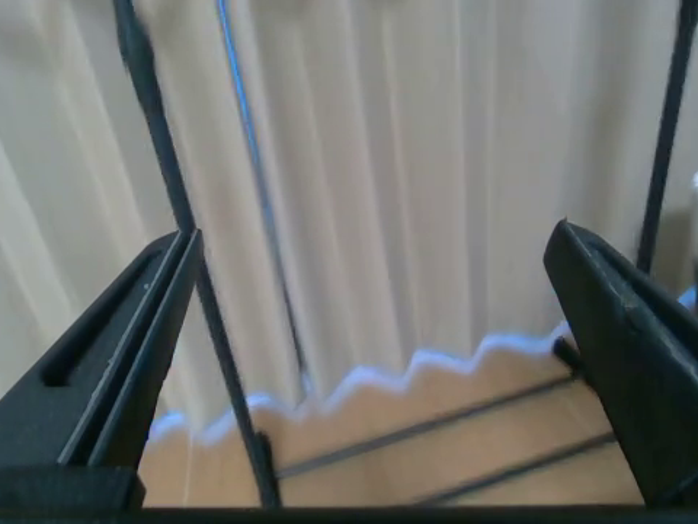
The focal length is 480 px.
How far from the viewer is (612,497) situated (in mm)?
839

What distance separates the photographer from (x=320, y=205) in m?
0.908

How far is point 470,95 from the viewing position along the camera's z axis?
838 millimetres

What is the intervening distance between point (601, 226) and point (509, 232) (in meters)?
0.221

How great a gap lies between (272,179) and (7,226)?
460 mm

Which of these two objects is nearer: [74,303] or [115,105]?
[115,105]

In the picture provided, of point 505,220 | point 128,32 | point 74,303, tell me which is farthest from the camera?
point 505,220

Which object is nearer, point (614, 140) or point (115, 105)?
point (115, 105)

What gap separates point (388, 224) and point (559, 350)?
0.550 metres

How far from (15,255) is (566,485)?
107.3cm

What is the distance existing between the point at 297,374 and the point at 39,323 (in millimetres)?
529

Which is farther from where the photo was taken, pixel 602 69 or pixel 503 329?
pixel 503 329

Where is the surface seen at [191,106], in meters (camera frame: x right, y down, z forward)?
(-0.261, -0.256, 0.775)

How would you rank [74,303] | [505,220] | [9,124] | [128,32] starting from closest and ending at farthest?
1. [128,32]
2. [9,124]
3. [74,303]
4. [505,220]

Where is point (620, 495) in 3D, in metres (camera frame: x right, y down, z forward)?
(0.475, 0.410, 0.842)

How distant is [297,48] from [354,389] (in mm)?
746

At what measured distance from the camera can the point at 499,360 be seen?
1153 millimetres

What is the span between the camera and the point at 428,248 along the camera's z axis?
3.314 ft

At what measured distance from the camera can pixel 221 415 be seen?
1.078 metres

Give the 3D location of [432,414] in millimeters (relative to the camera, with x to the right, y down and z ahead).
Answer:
(181, 330, 1043)

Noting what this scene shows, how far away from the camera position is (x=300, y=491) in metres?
0.916

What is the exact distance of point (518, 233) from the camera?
1047 millimetres

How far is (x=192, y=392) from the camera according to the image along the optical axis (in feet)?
3.301
